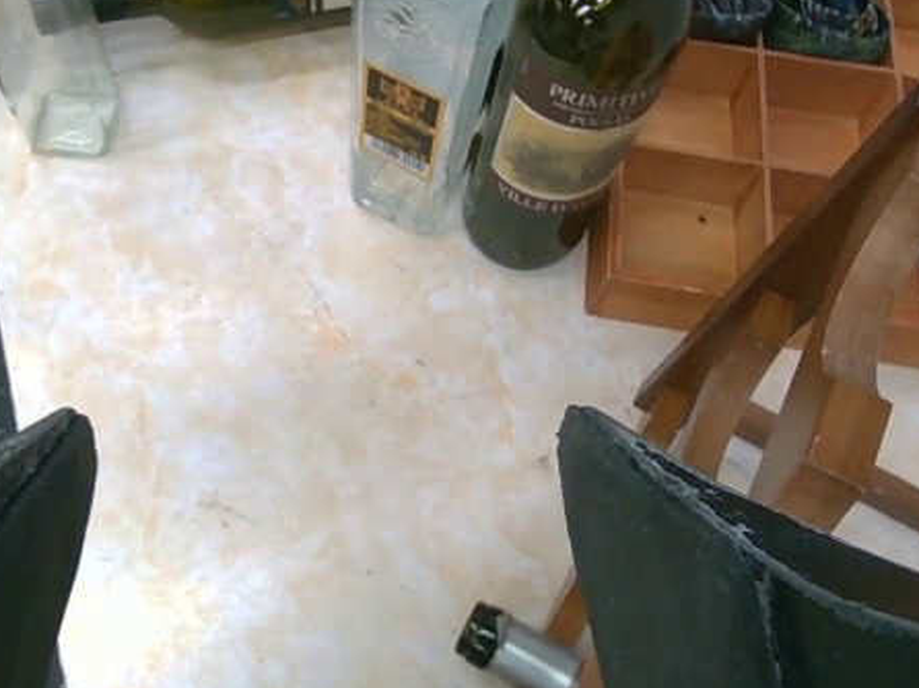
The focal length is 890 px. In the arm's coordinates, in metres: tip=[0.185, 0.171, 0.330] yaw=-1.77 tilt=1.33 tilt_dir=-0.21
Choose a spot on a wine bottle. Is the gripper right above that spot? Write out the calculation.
Wine bottle: at (602, 21)
Spot straight below the gripper: (302, 640)
Gap right in the image ≈ 0.112 m
Gap up in the image ≈ 0.210 m
Image right, in the arm's axes = (cos(yaw), sin(yaw)) = (cos(-1.77), sin(-1.77)) = (-0.198, -0.980)
Image up, in the arm's axes = (-sin(yaw), cos(yaw)) = (0.980, -0.198)
Move = gap right × image right + gap up × image up = 0.112 × (-0.198, -0.980) + 0.210 × (0.980, -0.198) = (0.184, -0.151) m
Target = tip + move = (0.185, 0.171) + (0.184, -0.151) = (0.369, 0.020) m
Distance to move = √(0.184² + (-0.151)²) = 0.238 m
Lined up (within 0.02 m)? 0.238 ≥ 0.02, so no
